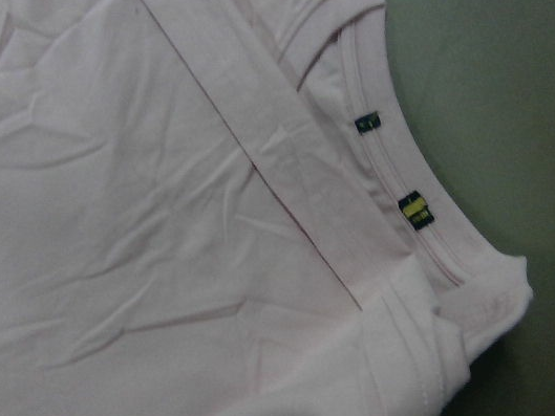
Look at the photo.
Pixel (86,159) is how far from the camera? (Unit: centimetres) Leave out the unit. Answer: 28.2
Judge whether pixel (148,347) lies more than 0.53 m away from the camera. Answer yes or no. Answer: No.
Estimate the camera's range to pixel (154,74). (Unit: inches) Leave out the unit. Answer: 10.8
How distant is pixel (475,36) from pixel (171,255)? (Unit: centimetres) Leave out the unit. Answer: 19.6
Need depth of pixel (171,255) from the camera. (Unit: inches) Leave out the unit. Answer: 10.7
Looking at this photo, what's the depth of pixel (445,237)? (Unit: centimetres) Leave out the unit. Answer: 24.1
